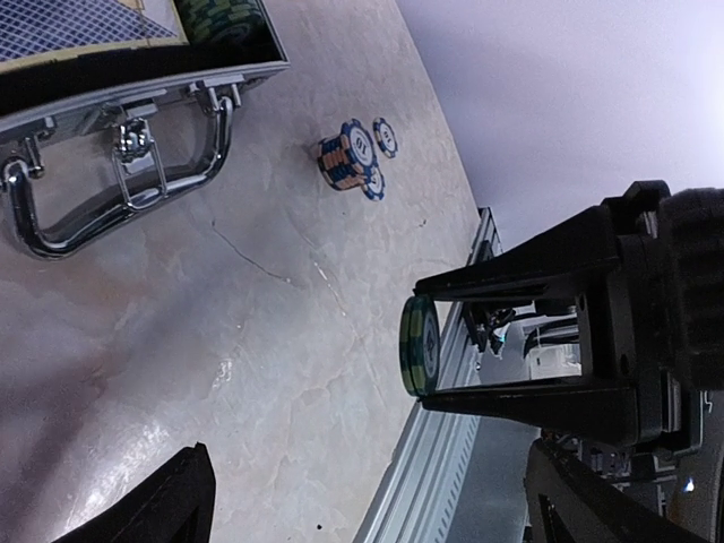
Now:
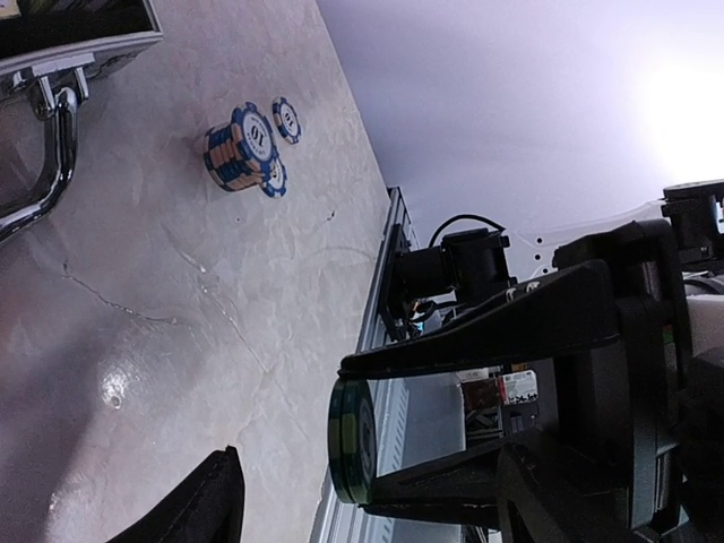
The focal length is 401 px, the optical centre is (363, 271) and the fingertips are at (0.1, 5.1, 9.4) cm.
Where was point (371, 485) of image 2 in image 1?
[430, 384]
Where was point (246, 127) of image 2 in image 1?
[352, 138]
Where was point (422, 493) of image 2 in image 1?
[469, 391]
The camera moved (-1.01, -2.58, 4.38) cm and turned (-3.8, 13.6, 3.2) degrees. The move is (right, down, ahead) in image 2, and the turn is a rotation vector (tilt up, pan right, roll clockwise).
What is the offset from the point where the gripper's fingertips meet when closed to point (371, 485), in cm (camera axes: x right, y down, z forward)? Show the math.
In image 1: (430, 384)
Lens distortion: too large to triangulate
Depth: about 10.5 cm
Right of the camera: about 0.2 cm
Down from the camera: about 6.2 cm
Offset = (right, down, depth) - fingertips = (0.2, 6.2, 10.5) - (0.1, 5.1, 9.4) = (0.1, 1.1, 1.1) cm
Is that point where the fingertips would close? maybe
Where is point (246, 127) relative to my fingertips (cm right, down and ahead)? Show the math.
In image 1: (352, 138)
Lens distortion: too large to triangulate
Depth: about 18.6 cm
Right of the camera: about -5.9 cm
Down from the camera: about -7.2 cm
Offset = (right, down, depth) - fingertips = (-5.9, -7.2, 18.6) - (0.1, 5.1, 9.4) = (-6.0, -12.3, 9.2) cm
Is that point where the fingertips would close? no
